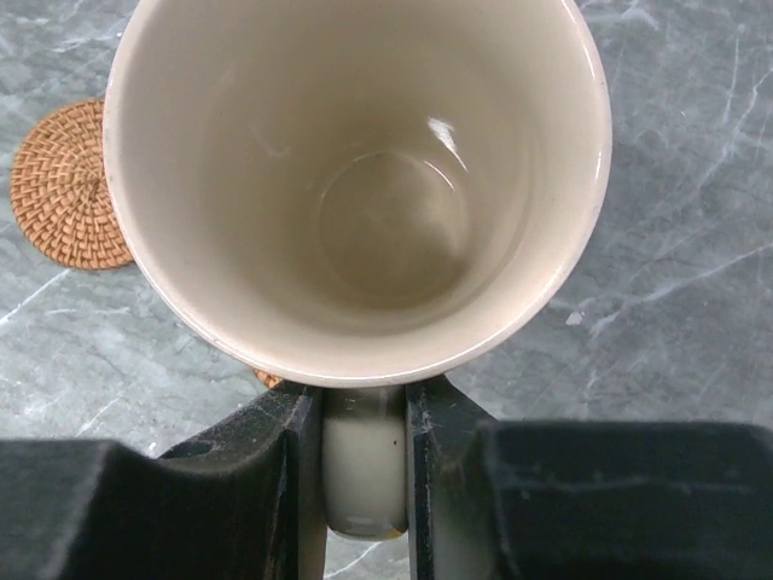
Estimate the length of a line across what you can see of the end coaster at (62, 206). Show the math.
Actual span ≈ 9.0 cm
Edges: (49, 115), (78, 268)
Span in the image = √((78 − 49)² + (268 − 115)²) = 156 px
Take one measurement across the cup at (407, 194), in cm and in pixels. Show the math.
Actual span ≈ 8.8 cm
Edges: (111, 194), (603, 194)
Span in the image = 603 − 111 = 492 px
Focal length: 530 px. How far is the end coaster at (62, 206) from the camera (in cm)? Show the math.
Depth = focal length × actual span ÷ span in the image = 530 × 9.0 ÷ 156 = 30.6 cm
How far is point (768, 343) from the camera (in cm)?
31.3
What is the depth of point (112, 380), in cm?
29.1
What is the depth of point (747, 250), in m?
0.317
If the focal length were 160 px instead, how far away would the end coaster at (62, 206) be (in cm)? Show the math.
Depth = focal length × actual span ÷ span in the image = 160 × 9.0 ÷ 156 = 9.2 cm
